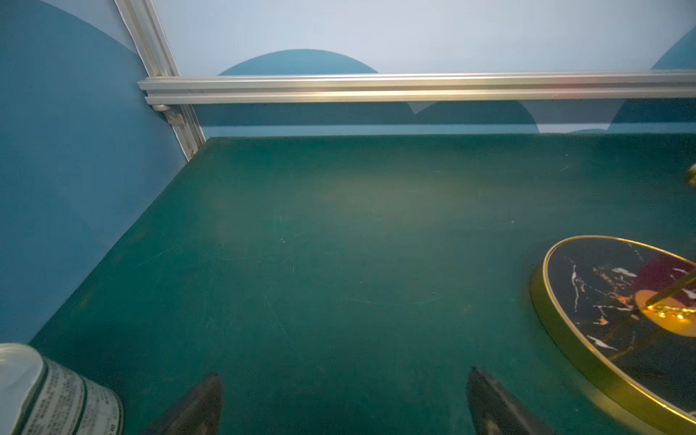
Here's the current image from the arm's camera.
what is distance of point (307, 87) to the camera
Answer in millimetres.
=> Depth: 372 millimetres.
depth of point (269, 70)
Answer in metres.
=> The depth is 0.40 metres.
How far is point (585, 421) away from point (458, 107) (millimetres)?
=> They're about 409 millimetres apart.
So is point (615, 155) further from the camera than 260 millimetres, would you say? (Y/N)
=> Y
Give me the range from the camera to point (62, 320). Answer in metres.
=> Depth: 0.20 metres.
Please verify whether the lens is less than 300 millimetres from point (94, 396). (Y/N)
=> Y
